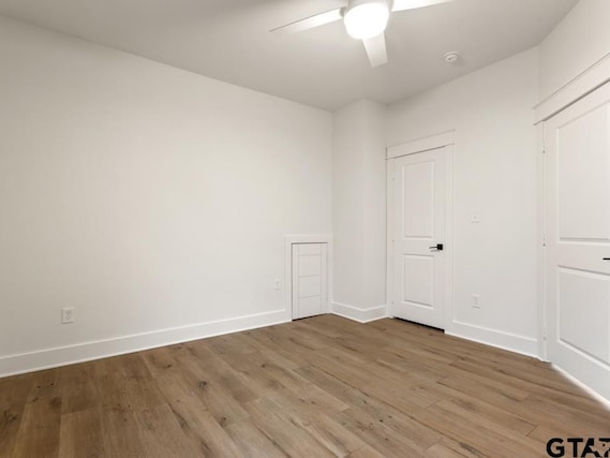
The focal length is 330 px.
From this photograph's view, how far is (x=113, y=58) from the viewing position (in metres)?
2.95

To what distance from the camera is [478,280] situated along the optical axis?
325cm

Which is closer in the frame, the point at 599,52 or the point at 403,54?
the point at 599,52

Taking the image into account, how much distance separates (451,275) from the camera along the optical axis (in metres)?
3.49

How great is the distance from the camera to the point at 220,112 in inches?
140

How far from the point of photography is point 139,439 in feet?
5.71

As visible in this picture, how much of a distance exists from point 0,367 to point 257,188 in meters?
2.66

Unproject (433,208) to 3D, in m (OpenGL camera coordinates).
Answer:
(1.47, 0.23, -3.70)

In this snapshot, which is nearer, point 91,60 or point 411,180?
point 91,60

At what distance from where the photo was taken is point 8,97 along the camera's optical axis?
8.34ft

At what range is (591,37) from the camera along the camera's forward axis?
7.13 ft

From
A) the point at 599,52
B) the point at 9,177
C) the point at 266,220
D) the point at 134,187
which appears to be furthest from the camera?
the point at 266,220

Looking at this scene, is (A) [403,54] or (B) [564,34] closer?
(B) [564,34]

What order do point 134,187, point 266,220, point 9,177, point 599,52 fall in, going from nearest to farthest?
point 599,52 → point 9,177 → point 134,187 → point 266,220

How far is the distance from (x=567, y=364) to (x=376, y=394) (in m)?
1.52

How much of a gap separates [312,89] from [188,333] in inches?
117

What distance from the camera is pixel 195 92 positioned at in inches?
133

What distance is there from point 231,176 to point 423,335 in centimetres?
270

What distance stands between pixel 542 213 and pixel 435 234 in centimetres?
110

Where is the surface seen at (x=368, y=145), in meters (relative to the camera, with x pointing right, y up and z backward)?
(0.79, 1.04, -4.06)

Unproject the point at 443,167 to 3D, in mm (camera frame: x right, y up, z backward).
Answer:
(1538, 679, -3598)

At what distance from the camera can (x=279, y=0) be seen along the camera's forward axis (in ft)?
7.44

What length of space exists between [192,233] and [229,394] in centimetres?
169
